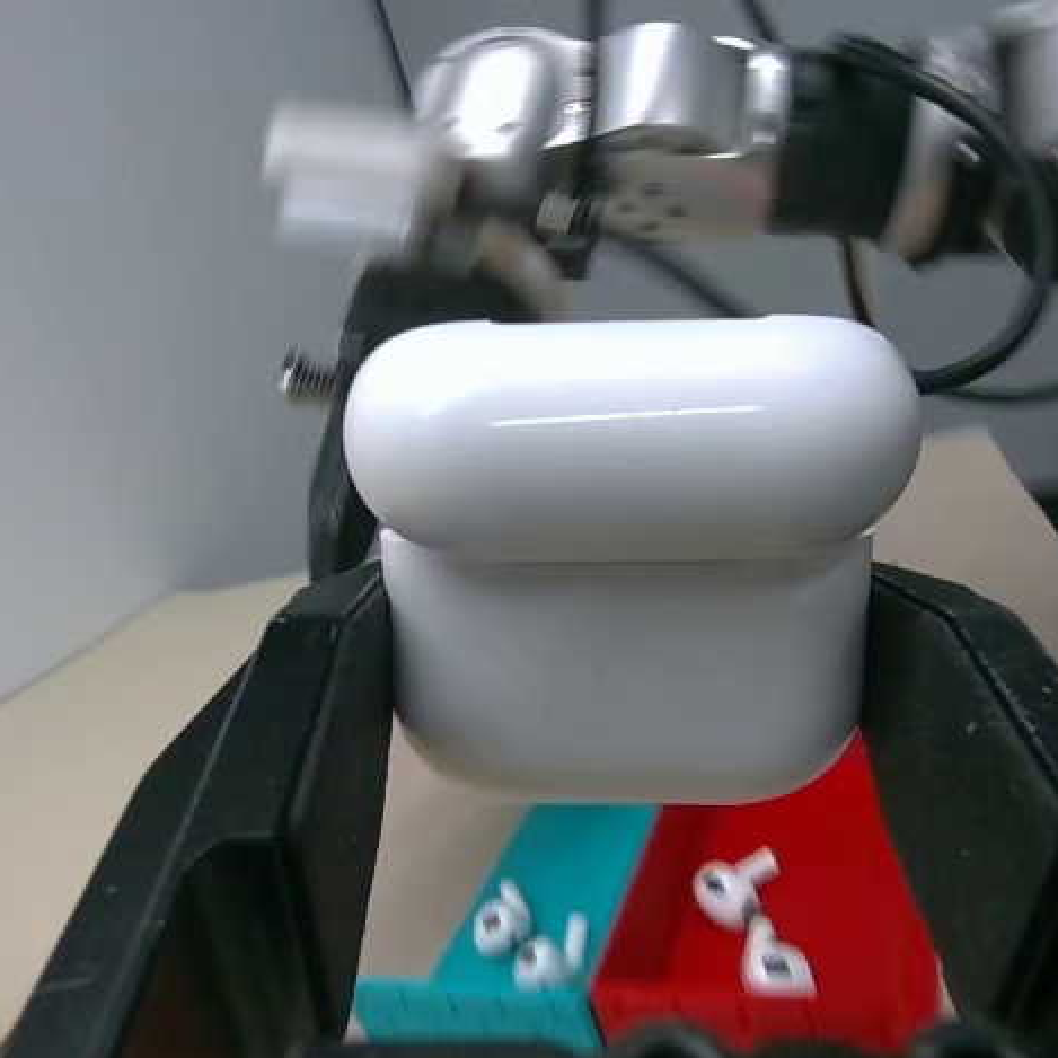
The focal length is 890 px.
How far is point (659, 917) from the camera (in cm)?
25.1
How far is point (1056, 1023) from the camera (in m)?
0.065
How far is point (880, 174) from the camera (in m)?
0.282
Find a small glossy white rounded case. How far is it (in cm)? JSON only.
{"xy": [630, 513], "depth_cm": 7.5}
